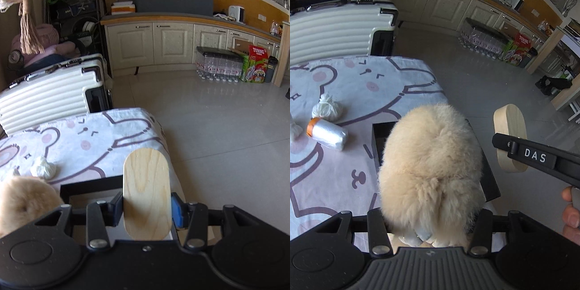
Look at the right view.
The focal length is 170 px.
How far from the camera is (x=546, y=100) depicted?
4.512ft

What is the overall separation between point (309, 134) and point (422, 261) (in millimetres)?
311

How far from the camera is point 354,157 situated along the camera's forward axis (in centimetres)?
28.6

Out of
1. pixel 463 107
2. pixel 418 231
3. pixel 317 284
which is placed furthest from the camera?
pixel 463 107

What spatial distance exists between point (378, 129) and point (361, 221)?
0.622 ft

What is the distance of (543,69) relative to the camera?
1.362m

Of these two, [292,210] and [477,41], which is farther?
[477,41]

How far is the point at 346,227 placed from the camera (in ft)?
0.224

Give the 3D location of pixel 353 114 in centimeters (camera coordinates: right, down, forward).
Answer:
(-17.9, -7.2, 33.4)

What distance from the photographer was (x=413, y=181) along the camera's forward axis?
87 mm

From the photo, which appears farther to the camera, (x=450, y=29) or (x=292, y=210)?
(x=450, y=29)

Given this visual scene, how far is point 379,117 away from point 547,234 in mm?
359

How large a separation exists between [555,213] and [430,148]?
1008 mm

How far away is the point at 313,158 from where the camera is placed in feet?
0.833

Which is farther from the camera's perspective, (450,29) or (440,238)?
(450,29)

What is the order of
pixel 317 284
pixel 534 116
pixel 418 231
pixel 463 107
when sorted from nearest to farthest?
pixel 317 284 < pixel 418 231 < pixel 463 107 < pixel 534 116

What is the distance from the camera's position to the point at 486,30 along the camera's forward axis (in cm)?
107.5

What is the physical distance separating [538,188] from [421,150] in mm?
902

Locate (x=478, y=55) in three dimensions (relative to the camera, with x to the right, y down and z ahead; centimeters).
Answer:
(36.9, -77.1, 125.3)

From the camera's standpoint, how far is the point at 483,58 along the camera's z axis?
4.117 ft

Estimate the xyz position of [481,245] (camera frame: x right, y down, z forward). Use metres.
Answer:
(0.020, 0.042, 0.060)

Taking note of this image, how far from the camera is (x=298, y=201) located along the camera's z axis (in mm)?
205
